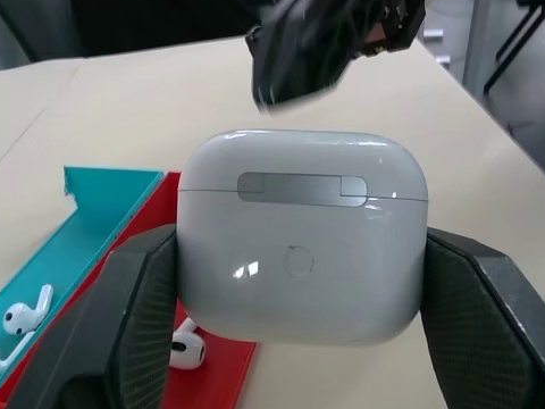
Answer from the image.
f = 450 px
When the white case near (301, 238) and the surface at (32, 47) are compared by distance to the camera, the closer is the white case near (301, 238).
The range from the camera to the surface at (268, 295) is 9.0 centimeters.
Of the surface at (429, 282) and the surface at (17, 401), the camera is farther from the surface at (429, 282).
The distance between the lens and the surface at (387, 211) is 8.9 centimeters.
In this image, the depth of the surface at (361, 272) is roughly 8.7 centimeters.
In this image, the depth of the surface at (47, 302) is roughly 25.3 centimeters.
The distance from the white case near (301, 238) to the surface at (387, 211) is 1.8 centimeters.
